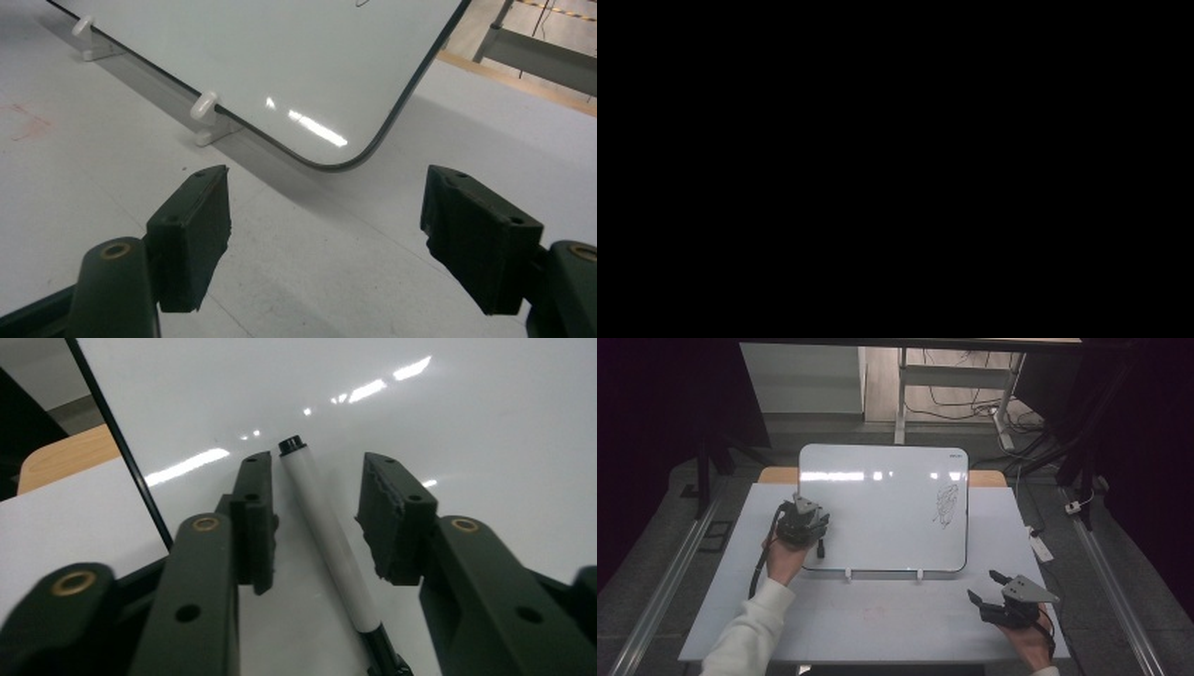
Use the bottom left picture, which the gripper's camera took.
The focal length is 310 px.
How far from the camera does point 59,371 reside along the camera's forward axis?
1131 mm

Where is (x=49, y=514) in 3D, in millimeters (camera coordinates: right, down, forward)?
(-233, 7, 283)

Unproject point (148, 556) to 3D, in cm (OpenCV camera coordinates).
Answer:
(-12.2, 4.0, 24.7)

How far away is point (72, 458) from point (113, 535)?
0.532ft

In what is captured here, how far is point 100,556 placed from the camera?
25.1cm

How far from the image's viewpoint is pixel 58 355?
1097 mm

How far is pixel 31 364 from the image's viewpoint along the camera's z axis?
3.539 feet

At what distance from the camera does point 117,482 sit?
0.295 metres

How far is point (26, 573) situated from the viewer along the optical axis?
0.252 metres

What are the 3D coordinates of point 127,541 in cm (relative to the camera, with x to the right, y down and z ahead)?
(-14.4, 2.9, 25.6)

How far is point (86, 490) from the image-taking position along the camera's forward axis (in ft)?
0.961

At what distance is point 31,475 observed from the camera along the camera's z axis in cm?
34.7

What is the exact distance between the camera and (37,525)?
0.278 metres
